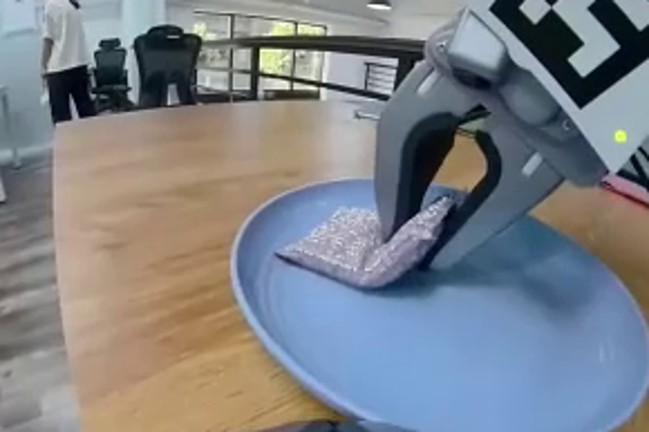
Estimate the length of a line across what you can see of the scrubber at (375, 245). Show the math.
Physical size ≈ 10.0 cm
Opposite edges: (281, 258), (436, 238)
Apparent size = √((436 − 281)² + (258 − 238)²) = 156 px
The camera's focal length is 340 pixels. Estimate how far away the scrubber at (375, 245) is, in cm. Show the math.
Depth = focal length × physical size / apparent size = 340 × 10.0 / 156 = 21.8 cm
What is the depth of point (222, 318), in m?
0.184
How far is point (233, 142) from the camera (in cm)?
49.2
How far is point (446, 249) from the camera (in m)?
0.202
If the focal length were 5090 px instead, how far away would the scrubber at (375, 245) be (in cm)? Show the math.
Depth = focal length × physical size / apparent size = 5090 × 10.0 / 156 = 326.3 cm
